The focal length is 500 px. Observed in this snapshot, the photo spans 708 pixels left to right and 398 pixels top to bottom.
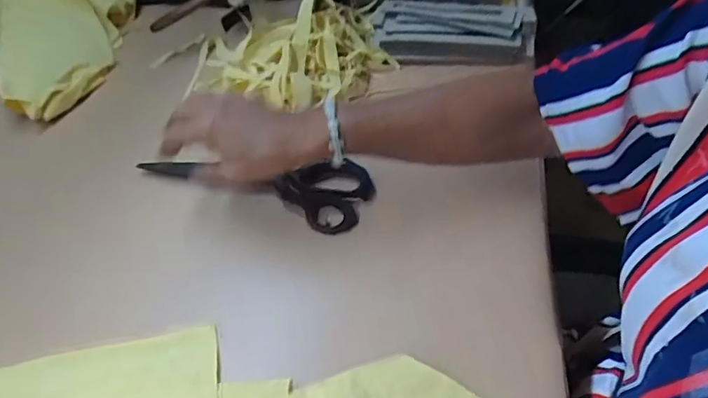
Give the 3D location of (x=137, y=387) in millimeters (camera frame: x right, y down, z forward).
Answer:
(-155, 135, 356)

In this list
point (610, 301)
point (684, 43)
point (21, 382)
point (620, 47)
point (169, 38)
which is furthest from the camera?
point (610, 301)

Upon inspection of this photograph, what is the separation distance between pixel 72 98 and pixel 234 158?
32.9 cm

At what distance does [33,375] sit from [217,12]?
469 millimetres

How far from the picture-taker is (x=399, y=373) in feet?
1.127

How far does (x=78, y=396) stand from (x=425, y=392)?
244 millimetres

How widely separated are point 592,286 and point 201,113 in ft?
2.349

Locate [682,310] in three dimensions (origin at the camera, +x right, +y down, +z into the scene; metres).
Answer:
(0.149, 0.051, 0.226)

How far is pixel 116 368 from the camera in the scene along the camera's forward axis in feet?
1.192

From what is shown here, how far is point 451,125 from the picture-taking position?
1.317 ft

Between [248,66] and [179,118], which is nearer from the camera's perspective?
[179,118]

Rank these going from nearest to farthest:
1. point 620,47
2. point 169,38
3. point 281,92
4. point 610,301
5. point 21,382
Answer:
1. point 620,47
2. point 21,382
3. point 281,92
4. point 169,38
5. point 610,301

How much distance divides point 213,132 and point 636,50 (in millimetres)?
289

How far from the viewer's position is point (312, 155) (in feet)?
1.275

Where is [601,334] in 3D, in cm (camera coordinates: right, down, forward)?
(22.5, 12.4, 45.3)

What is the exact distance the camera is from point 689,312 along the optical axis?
22.2 centimetres

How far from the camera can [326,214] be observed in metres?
0.452

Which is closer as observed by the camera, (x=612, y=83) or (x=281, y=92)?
(x=612, y=83)

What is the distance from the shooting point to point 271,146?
14.94 inches

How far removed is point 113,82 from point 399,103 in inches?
16.29

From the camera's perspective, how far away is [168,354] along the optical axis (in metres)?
0.371

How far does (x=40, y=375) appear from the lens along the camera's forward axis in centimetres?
36.1

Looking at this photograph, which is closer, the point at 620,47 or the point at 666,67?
the point at 666,67
